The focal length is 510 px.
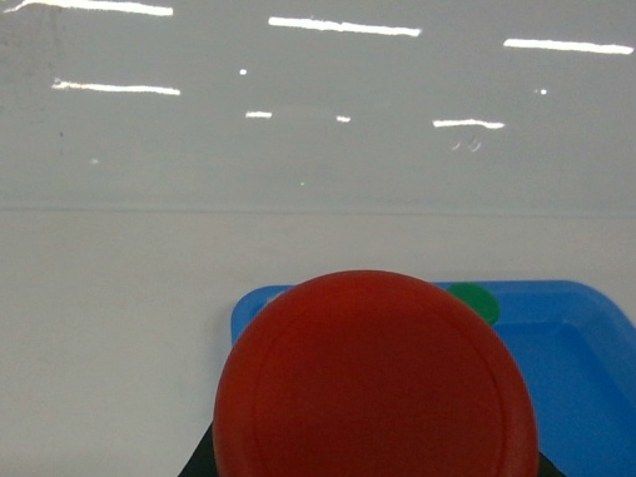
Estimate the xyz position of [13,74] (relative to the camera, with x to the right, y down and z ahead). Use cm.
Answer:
(-27.2, -14.7, 43.9)

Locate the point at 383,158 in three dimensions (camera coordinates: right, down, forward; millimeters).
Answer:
(69, -86, 543)

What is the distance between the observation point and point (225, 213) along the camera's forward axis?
1.667 feet

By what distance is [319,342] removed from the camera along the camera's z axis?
0.220ft

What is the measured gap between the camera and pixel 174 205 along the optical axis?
50.8 cm

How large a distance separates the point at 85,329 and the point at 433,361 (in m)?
0.37

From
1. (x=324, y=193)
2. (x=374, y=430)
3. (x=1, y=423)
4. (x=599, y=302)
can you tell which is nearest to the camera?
(x=374, y=430)

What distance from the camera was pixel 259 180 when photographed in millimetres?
522

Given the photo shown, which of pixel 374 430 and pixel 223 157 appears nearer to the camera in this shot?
pixel 374 430

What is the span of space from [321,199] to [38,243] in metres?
0.28

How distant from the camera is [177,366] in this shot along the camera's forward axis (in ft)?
1.18

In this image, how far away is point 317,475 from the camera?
0.06 meters

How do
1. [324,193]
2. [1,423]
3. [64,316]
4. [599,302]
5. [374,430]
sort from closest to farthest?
[374,430] < [1,423] < [64,316] < [599,302] < [324,193]

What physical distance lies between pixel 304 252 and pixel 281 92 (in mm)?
159

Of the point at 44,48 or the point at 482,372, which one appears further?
the point at 44,48

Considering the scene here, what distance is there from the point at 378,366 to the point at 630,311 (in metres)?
0.51

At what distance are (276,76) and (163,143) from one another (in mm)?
127

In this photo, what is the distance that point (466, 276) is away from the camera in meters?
0.49

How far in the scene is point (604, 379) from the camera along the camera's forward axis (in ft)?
1.35

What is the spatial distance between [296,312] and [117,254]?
40.9 cm

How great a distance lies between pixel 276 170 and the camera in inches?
20.54

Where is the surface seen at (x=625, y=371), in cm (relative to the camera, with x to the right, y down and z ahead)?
(24.4, 10.6, 40.7)
